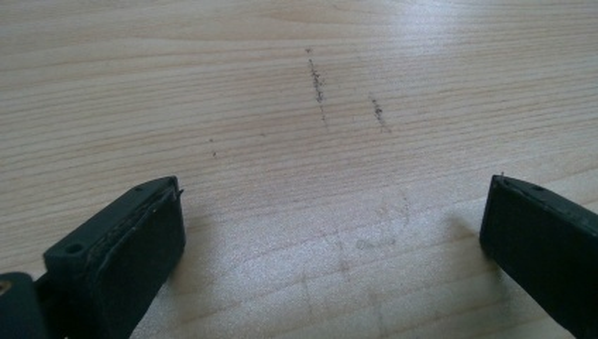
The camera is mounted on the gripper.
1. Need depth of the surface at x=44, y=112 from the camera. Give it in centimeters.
12.2 centimeters
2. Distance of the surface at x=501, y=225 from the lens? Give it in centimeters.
7.9 centimeters
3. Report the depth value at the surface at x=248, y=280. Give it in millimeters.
93 millimeters
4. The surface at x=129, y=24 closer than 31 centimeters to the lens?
yep
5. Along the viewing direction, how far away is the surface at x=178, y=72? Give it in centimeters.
13.0 centimeters
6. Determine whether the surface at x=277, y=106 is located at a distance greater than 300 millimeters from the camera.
nope
